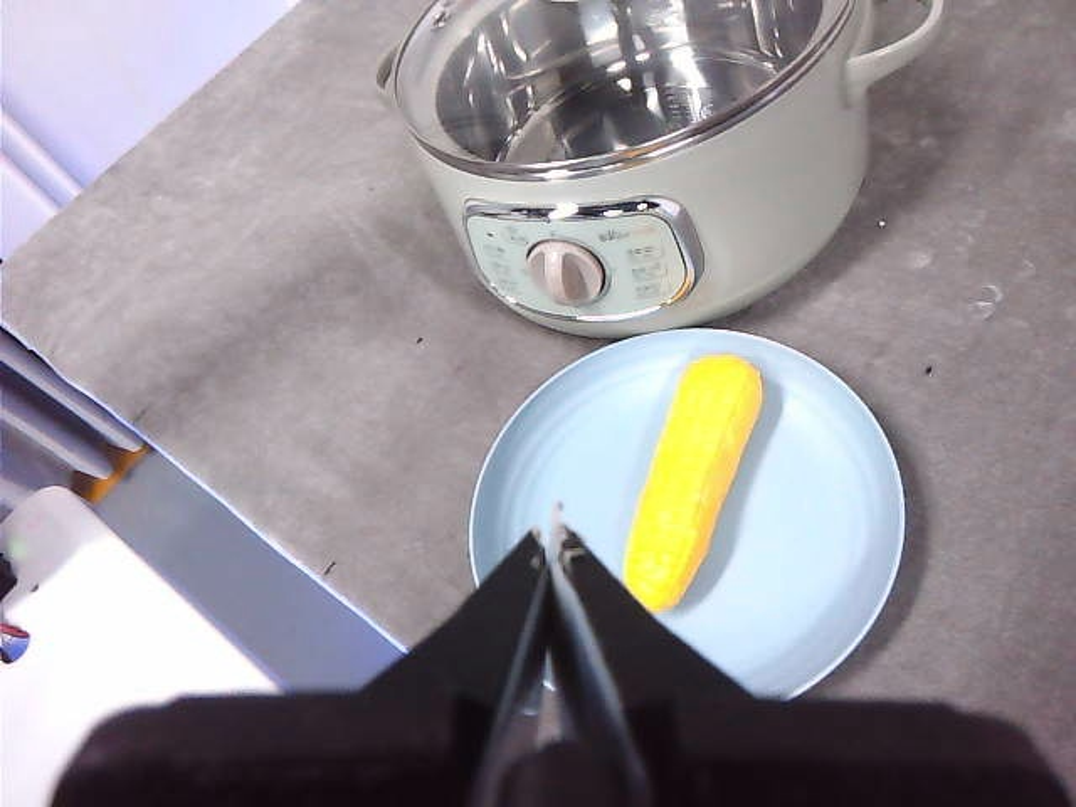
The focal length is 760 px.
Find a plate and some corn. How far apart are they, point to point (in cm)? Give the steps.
Plate: pixel (841, 555), depth: about 33.3 cm
Corn: pixel (693, 478), depth: about 34.1 cm
Difference in the image plane: about 7.1 cm
Depth difference = 34.1 - 33.3 = 0.8 cm
Distance = sqrt(difference in the image plane^2 + depth difference^2) = sqrt(7.1^2 + 0.8^2) = 7.1 cm
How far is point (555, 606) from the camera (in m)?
0.11
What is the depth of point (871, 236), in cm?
43.1
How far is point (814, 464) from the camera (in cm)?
36.1
